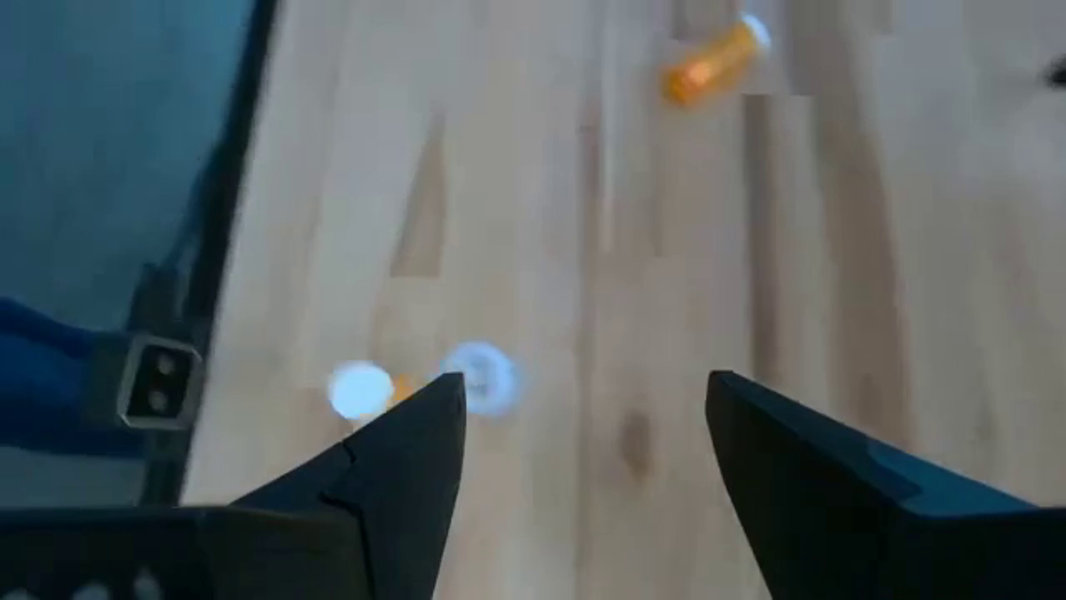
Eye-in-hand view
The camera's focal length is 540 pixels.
Input: Does a tool sliding straight from the orange white-capped bottle near (717, 65) to the white cap near (360, 382) move toward the image's right edge?
Output: No.
Input: To set a block down between the orange white-capped bottle near (717, 65) and the white cap near (360, 382) in the image, which side of the white cap near (360, 382) should it go on, left or right?
Output: Right.
